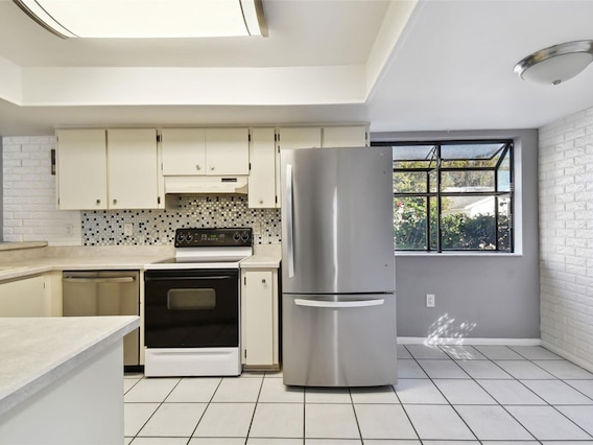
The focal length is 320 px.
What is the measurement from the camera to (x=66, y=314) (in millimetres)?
2454

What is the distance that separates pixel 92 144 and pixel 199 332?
1.84 meters

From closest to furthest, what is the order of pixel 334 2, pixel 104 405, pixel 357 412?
pixel 104 405 < pixel 334 2 < pixel 357 412

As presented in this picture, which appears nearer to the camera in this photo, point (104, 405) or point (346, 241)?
point (104, 405)

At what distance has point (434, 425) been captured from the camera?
185cm

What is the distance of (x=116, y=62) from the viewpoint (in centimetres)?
224

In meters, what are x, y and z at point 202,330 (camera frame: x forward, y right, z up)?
(2.44, -0.71, -0.82)

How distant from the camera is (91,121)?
8.74 ft

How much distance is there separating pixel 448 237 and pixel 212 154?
7.89 feet

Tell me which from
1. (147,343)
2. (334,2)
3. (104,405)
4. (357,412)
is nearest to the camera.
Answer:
(104,405)

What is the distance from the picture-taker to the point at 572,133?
2659 mm

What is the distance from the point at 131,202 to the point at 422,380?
2.74m

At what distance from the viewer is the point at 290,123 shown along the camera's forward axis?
2.76 metres

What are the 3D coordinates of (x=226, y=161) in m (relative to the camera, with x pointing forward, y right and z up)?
(2.76, -0.60, 0.52)

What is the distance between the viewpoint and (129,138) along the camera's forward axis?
2.77 meters

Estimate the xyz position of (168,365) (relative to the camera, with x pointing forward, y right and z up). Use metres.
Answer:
(2.45, -0.97, -1.08)

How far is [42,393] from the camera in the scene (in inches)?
27.8

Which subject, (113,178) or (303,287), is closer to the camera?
(303,287)

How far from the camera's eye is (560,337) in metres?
2.81

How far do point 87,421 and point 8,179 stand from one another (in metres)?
3.19

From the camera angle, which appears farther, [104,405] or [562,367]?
[562,367]

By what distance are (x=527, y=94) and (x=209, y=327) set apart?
2842mm

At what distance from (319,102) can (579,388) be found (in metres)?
2.72
